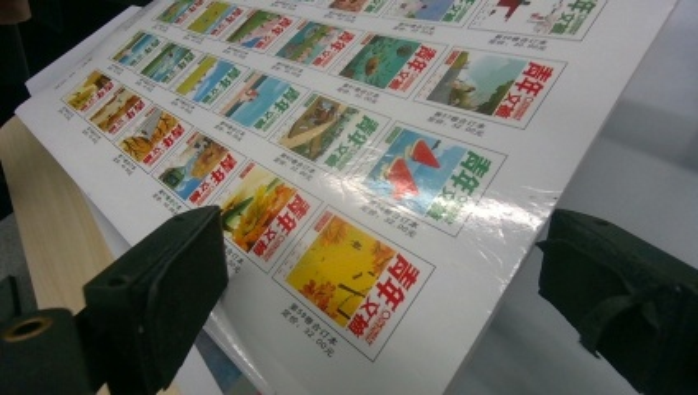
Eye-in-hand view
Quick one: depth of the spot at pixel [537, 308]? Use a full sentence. The spot at pixel [537, 308] sits 5.0 in from the camera.
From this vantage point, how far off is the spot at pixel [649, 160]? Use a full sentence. The z-distance from the camera to the spot at pixel [649, 160] is 5.6 in.
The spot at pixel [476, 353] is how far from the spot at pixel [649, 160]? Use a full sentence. The distance separating the spot at pixel [649, 160] and the spot at pixel [476, 353] is roughly 4.1 in.
